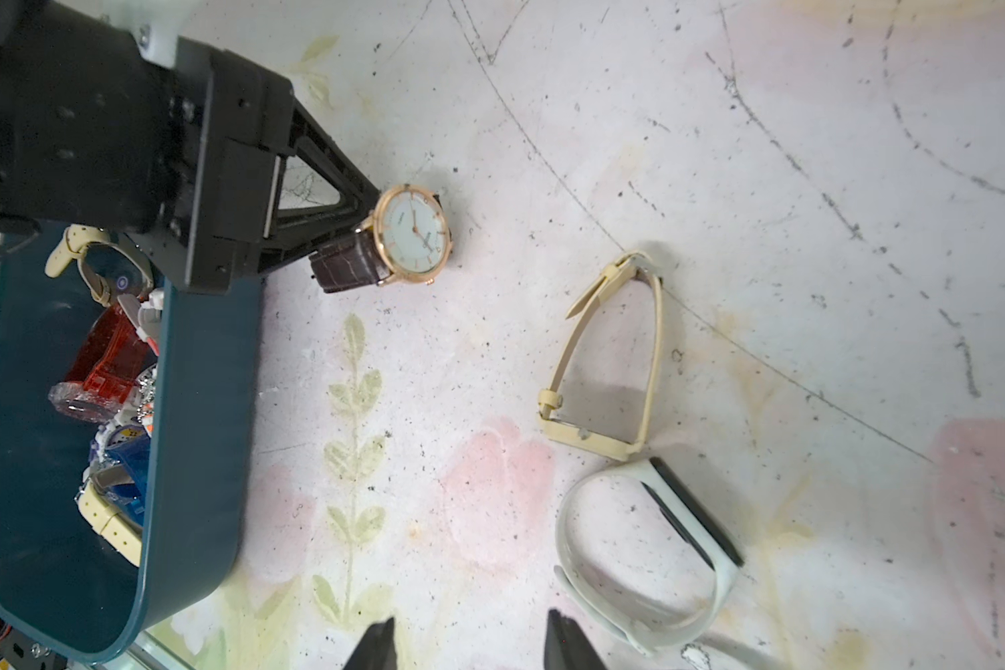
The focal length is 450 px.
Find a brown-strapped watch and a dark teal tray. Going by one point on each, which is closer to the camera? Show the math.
Brown-strapped watch: at (398, 246), depth ≈ 20.2 cm
Dark teal tray: at (68, 592), depth ≈ 25.4 cm
Comparison: 20.2 < 25.4
Answer: brown-strapped watch
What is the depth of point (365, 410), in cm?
24.4
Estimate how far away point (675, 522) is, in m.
0.167
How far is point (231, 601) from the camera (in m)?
0.277
